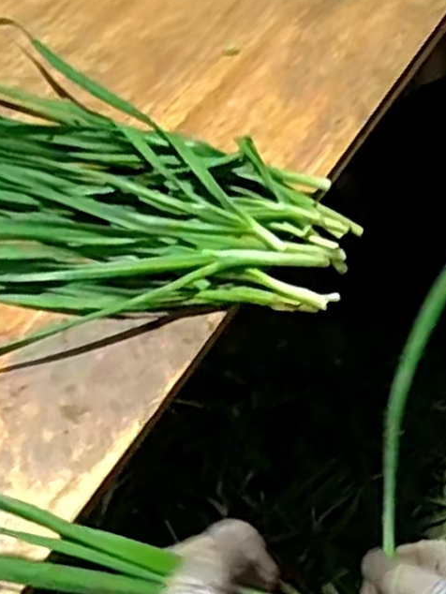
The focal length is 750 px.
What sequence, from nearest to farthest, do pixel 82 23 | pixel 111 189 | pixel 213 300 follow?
pixel 213 300, pixel 111 189, pixel 82 23

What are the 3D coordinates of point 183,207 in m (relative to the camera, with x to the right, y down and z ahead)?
(-0.025, -0.053, 0.472)

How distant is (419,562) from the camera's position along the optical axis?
16.61 inches

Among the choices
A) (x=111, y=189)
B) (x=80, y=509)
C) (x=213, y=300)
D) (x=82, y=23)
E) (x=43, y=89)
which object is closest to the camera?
(x=80, y=509)

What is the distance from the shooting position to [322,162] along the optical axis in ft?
1.785

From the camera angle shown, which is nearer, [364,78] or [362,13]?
[364,78]

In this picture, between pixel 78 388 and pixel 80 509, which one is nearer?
pixel 80 509

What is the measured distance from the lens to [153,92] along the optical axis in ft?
1.983

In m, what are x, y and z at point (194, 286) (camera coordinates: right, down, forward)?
(-0.017, -0.005, 0.444)

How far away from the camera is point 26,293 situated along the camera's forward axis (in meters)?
0.438

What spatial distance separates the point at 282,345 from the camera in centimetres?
114.5

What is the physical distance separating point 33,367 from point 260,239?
153mm

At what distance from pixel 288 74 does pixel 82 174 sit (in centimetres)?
21.3

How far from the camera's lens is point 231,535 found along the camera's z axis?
308mm

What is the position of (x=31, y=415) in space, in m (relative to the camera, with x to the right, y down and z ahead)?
(-0.098, 0.061, 0.378)

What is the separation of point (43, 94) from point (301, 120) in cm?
19.7

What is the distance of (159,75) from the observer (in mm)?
625

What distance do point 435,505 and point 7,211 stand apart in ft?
2.544

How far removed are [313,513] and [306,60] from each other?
0.583 metres

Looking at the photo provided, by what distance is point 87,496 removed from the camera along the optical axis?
1.138ft

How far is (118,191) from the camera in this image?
1.591 feet

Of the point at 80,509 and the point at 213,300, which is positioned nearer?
the point at 80,509
